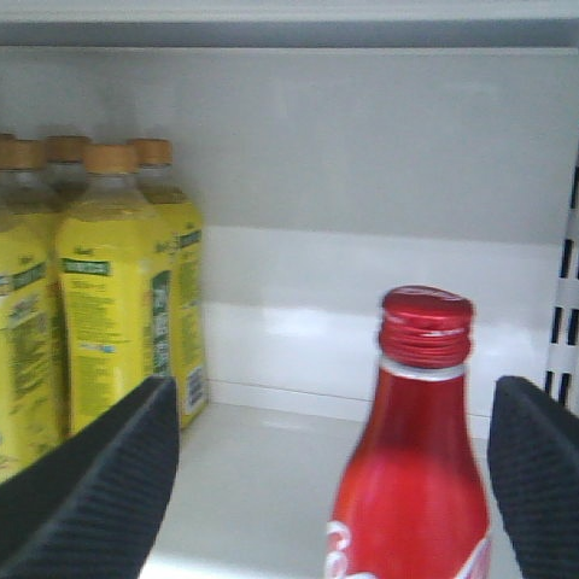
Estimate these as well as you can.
> Forward gap along the gripper's axis between gripper tips and the red cap?
Roughly 4.4 cm.
> Distance the end effector must still advance to come level with the yellow label at column 115, row 262?
It's 22.5 cm.
> Before grasping the red cap, what lateral and vertical alignment move is needed?
2.5 cm right and 0.1 cm up.
> What lateral offset separates the yellow label at column 115, row 262 from the gripper's fingertips?
Around 12.4 cm left.
